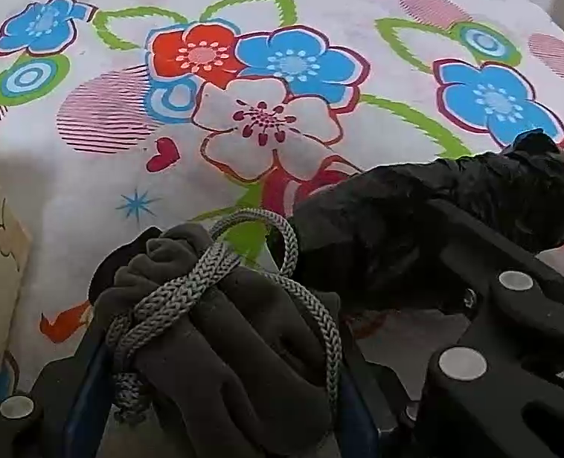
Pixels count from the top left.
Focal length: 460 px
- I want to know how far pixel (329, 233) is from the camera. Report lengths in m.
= 0.126
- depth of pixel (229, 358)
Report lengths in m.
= 0.093
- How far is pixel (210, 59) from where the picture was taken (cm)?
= 23.2
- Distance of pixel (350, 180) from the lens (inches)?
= 5.2
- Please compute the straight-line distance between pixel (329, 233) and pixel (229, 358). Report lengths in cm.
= 4.8
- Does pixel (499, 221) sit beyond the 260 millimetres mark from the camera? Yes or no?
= no
